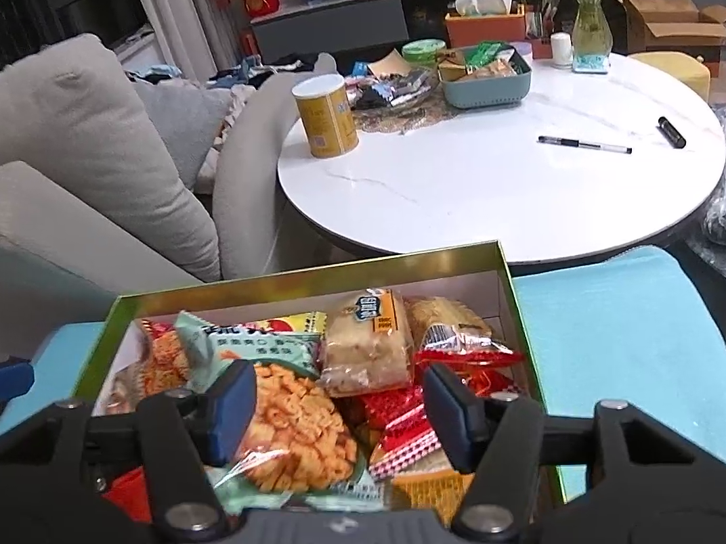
If the image were mistakenly rotated 180 degrees, which side of centre would the box at (664, 23) land on, right or left?
a. left
b. right
=> a
Would a gripper entering from the right border of the photo reach the box at (664, 23) sooner than one entering from the left border?
a. no
b. yes
=> b
